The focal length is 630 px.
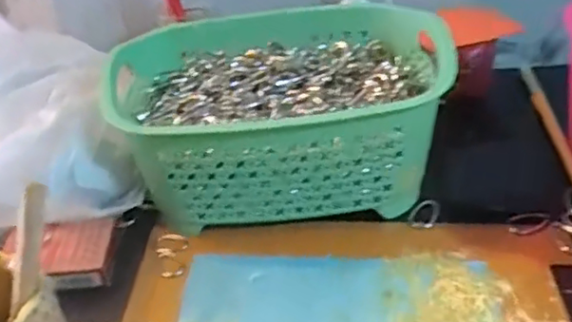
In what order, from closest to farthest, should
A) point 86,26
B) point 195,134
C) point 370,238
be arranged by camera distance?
point 195,134, point 370,238, point 86,26

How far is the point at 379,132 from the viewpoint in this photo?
0.46m

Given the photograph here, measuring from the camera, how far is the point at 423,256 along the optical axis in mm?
484

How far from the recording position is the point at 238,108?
21.09 inches

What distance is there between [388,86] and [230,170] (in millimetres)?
176

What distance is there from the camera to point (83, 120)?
1.627ft

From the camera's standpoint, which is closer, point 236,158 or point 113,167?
point 236,158

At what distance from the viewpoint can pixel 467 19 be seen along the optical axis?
599mm

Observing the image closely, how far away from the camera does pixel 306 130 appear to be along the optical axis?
44.9 cm

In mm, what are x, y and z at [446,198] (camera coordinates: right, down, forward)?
(136, 31, 540)

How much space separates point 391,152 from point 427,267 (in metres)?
0.09

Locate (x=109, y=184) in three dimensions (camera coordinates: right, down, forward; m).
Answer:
(-0.146, 0.020, 0.515)

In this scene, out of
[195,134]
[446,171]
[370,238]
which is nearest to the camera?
[195,134]

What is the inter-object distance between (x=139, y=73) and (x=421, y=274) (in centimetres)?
30.4

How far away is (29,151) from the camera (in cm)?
45.2

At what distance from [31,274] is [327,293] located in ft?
0.72

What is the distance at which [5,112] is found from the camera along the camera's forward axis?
0.53 m

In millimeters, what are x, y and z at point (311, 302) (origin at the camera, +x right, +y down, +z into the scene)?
(18, 101, 450)

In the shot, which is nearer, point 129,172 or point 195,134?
point 195,134

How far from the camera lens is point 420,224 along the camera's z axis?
51.2cm

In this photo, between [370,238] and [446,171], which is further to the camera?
[446,171]

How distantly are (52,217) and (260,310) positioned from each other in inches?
6.60

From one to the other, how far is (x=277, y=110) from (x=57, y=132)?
18.2cm
